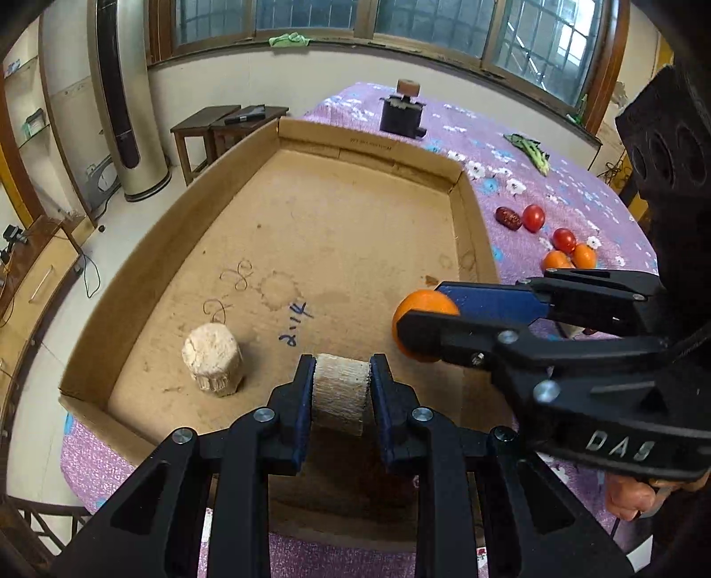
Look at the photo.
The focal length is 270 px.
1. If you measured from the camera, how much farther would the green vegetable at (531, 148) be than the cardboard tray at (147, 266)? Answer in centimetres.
roughly 31.0 cm
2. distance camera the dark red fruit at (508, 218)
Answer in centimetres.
roughly 24.4 cm
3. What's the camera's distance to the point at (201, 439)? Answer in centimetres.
roughly 6.7 cm
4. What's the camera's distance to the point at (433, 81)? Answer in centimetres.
roughly 97.8 cm
